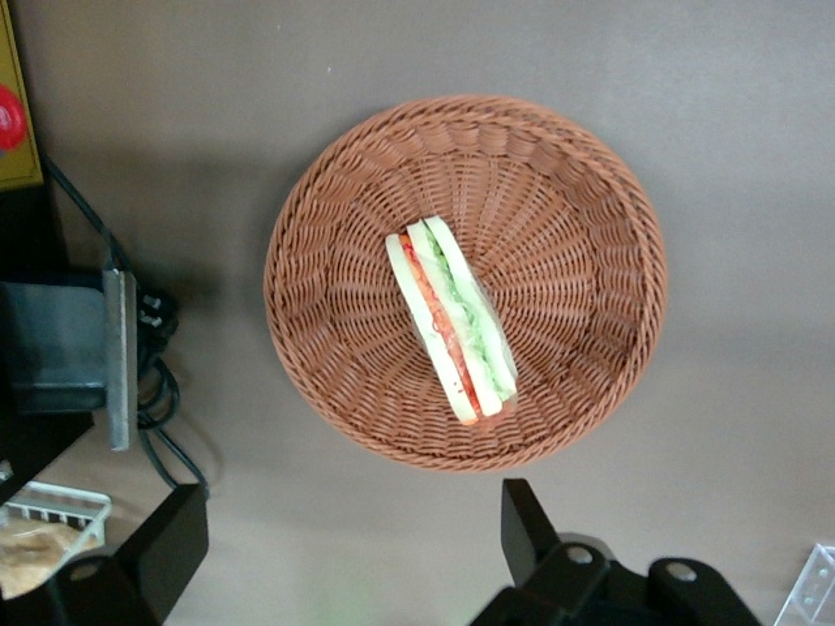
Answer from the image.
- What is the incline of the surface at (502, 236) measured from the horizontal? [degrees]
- 8 deg
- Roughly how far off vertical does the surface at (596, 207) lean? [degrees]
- 28 deg
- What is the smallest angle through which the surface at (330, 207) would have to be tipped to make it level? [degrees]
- 63 deg
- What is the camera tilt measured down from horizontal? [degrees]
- 68 deg
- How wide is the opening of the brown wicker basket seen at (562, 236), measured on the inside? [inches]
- 10.8 inches
